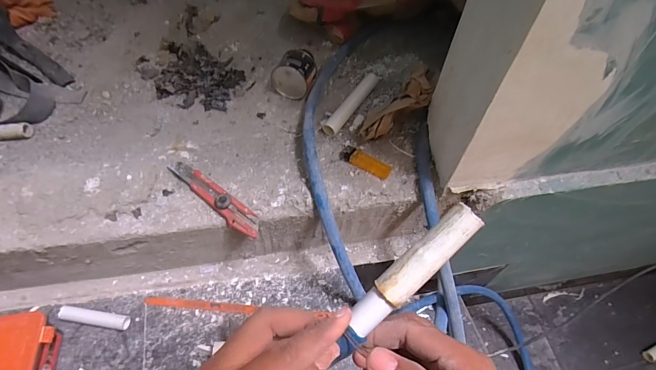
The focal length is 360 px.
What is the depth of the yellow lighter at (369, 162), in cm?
55.9
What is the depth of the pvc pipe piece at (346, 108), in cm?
62.2
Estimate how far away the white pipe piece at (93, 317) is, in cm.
53.0
